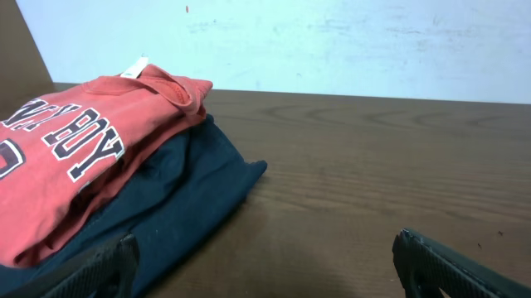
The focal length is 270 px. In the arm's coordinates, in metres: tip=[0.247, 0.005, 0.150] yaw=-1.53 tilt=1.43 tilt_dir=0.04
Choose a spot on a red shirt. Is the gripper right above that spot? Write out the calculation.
Red shirt: pixel (75, 166)
Spot straight below the gripper: below the picture
Gap right in the picture ≈ -0.140 m
Gap up in the picture ≈ 0.096 m
Picture right, in the arm's axes = (cos(yaw), sin(yaw)) = (cos(-1.53), sin(-1.53)) = (0.041, -0.999)
Picture up, in the arm's axes = (-sin(yaw), cos(yaw)) = (0.999, 0.041)
Move = gap right × picture right + gap up × picture up = -0.140 × (0.041, -0.999) + 0.096 × (0.999, 0.041) = (0.090, 0.144) m
Target = tip + move = (0.247, 0.005) + (0.090, 0.144) = (0.337, 0.149) m
Distance to move = √(0.090² + 0.144²) = 0.170 m
Lined up (within 0.02 m)? 0.170 ≥ 0.02, so no
